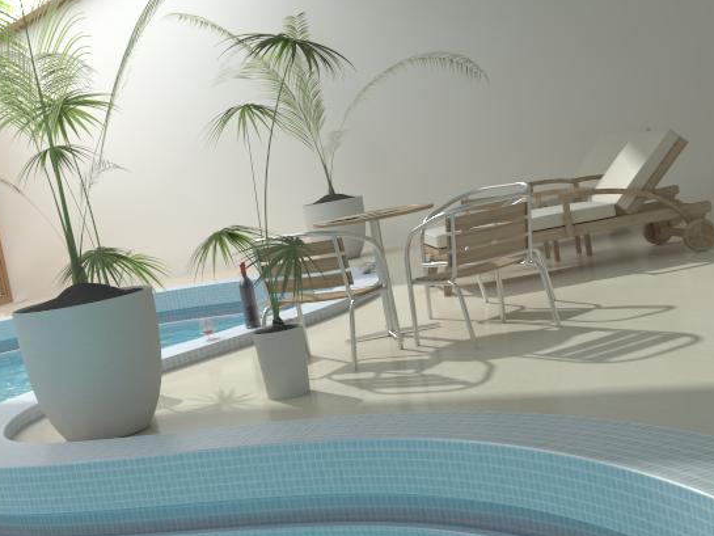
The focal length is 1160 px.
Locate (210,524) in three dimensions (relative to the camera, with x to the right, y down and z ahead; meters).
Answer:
(-0.57, 1.01, 4.49)

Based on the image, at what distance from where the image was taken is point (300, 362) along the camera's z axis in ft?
18.0

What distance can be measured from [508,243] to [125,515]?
8.58ft

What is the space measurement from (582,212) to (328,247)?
283 cm

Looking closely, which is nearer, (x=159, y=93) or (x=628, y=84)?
(x=628, y=84)

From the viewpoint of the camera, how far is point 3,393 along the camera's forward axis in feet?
29.0

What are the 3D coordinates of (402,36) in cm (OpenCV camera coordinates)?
(49, -255, 1310)

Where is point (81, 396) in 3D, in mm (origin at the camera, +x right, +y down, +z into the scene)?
(-1215, 567, 5036)

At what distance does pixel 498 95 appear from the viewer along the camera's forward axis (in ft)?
42.4

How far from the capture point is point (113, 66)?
46.3ft

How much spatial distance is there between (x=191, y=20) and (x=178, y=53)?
411mm

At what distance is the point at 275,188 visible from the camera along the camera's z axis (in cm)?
1375

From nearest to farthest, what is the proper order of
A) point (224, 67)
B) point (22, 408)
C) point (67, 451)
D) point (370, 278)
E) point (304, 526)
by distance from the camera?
point (304, 526) → point (67, 451) → point (22, 408) → point (370, 278) → point (224, 67)

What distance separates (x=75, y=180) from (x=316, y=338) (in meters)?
8.09

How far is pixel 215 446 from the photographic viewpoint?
4372 mm

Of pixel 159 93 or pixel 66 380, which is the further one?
pixel 159 93

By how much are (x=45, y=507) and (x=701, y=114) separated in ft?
31.2

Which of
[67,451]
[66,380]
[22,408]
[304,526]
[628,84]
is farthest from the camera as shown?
[628,84]

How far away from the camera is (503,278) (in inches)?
340

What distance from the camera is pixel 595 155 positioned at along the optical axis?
10.7 m

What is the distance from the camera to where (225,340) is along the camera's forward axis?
7298 millimetres

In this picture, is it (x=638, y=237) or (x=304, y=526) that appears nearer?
(x=304, y=526)

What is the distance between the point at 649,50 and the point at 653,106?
0.57 metres
